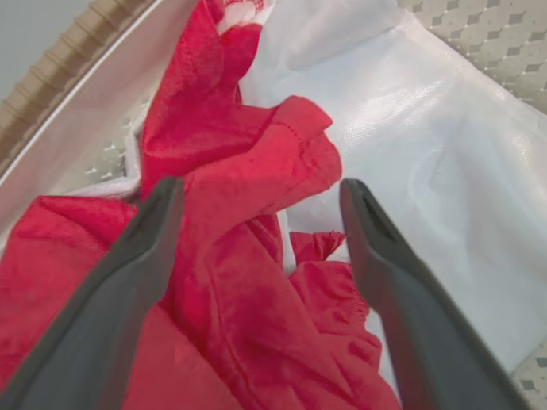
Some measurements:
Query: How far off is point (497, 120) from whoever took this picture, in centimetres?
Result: It's 20.8 centimeters away.
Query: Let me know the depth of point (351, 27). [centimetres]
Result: About 19.7 centimeters from the camera.
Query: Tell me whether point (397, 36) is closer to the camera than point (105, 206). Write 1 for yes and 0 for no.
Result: 0
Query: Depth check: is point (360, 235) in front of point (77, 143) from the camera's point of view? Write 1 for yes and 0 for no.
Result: 1
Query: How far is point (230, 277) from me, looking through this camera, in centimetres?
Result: Somewhere near 13.3 centimeters.
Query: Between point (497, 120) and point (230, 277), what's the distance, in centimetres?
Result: Around 16.9 centimeters, point to point.
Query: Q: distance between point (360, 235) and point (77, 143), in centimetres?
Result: ~10.3 centimeters
